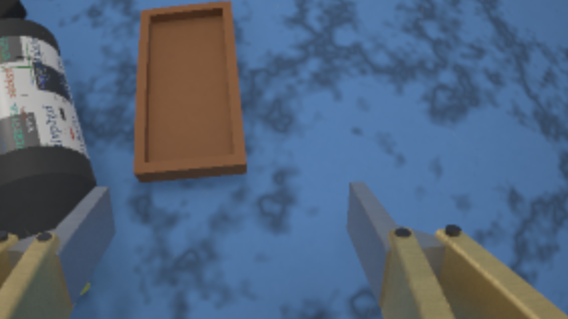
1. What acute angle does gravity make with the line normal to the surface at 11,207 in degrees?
~36 degrees
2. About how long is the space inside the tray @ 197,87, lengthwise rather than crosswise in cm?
~10 cm
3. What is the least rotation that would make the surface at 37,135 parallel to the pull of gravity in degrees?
~53 degrees
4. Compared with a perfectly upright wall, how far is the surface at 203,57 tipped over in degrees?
~90 degrees
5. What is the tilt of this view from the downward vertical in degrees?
~23 degrees
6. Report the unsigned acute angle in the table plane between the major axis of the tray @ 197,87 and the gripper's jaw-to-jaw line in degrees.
~86 degrees
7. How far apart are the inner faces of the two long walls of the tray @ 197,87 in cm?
~5 cm
